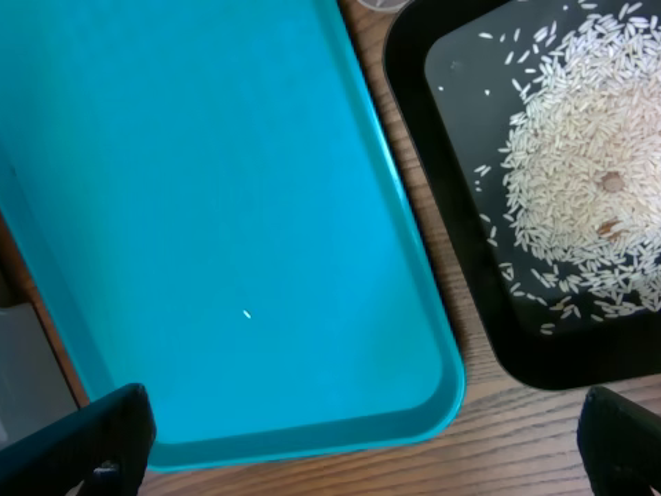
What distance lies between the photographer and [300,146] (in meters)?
0.263

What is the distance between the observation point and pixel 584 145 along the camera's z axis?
8.02 inches

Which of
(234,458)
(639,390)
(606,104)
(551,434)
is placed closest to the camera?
(606,104)

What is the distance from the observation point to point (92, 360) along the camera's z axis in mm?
374

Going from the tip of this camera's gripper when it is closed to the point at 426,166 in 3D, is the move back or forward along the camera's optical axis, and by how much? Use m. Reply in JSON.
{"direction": "forward", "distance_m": 0.131}

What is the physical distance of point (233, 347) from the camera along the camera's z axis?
321 mm

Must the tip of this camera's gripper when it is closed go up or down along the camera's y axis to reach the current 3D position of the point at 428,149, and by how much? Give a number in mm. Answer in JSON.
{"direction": "up", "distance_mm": 85}

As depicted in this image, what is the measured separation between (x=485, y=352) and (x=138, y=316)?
0.834 feet

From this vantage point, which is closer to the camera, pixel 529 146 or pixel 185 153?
pixel 529 146

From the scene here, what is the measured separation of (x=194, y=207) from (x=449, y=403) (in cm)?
20.3

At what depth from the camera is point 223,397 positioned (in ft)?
1.107

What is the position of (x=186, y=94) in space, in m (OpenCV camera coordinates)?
(-0.089, -0.096, 0.284)

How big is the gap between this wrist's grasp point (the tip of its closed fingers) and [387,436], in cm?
20.1

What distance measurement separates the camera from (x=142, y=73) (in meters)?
0.294

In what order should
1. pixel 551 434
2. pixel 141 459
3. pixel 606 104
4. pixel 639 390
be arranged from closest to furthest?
1. pixel 141 459
2. pixel 606 104
3. pixel 639 390
4. pixel 551 434

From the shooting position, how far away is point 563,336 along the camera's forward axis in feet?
0.755

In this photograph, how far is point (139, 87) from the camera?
0.297m

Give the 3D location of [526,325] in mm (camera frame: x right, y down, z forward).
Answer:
(108, 43, 237)

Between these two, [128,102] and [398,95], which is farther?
[128,102]

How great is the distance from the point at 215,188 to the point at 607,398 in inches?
10.05

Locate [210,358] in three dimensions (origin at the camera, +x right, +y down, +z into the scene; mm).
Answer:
(-87, 81, 333)

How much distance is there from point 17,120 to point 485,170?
339 millimetres

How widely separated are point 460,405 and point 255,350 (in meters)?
0.142

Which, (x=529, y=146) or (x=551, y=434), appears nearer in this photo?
(x=529, y=146)

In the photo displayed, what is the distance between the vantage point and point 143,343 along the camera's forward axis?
0.355 metres

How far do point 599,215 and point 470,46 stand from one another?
105 millimetres

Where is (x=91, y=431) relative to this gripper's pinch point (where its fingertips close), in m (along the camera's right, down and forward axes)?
(-0.047, -0.003, -0.017)
